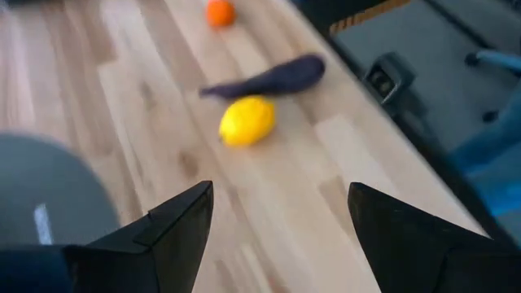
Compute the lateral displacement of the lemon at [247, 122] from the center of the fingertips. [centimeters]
left: 2.7cm

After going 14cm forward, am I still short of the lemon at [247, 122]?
yes

